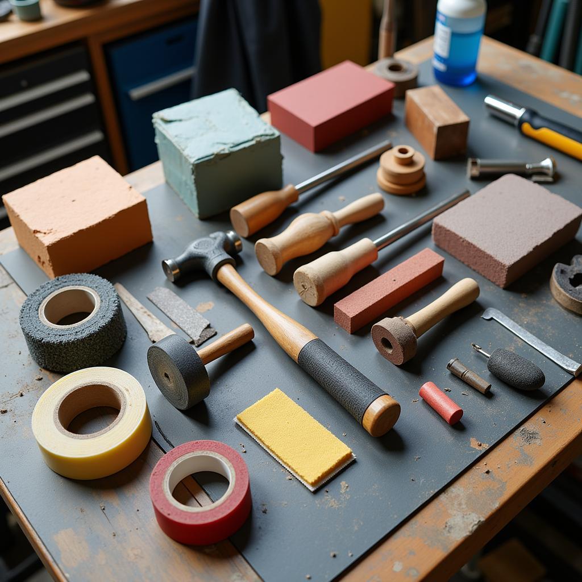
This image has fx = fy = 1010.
Input: Camera distance of the mint green block at pixel (x=217, y=152)?
(a) 1.084 meters
(b) 1.687 meters
(c) 0.447 meters
(d) 0.696 meters
Output: a
Input: nearer the camera? the yellow masking tape roll at pixel (x=97, y=443) or the pink foam block at pixel (x=331, y=104)
(a) the yellow masking tape roll
(b) the pink foam block
Output: a
Input: The surface at (x=53, y=436) closer than the surface at (x=202, y=61)?
(a) No
(b) Yes
Output: b
Input: I want to know how far the ball peen hammer is from the camera.
(a) 0.967 meters
(b) 0.445 meters
Output: a
Input: Please tell me the depth of the terracotta brick block at pixel (x=388, y=290) as seen from the camera.
(a) 1.011 meters
(b) 0.680 meters
(c) 1.504 meters
Output: a
Input: How far is the surface at (x=288, y=396) from where the picture was taken?
(a) 4.291 meters
(b) 0.945 meters
(c) 2.014 meters
(d) 9.143 meters
Output: b
Input: How far is the terracotta brick block at pixel (x=388, y=290) from the mint green block at pixel (x=217, y=152)?
(a) 0.242 meters
(b) 0.367 meters
Output: a
